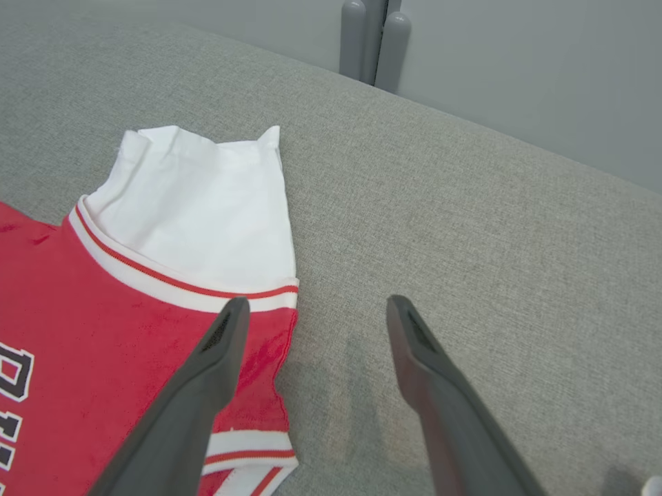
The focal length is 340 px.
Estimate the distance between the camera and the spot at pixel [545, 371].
19.2 cm.

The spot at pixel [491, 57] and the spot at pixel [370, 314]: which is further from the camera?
The spot at pixel [491, 57].

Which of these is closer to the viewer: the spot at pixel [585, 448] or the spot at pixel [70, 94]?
The spot at pixel [585, 448].

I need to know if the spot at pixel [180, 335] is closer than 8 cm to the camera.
No.

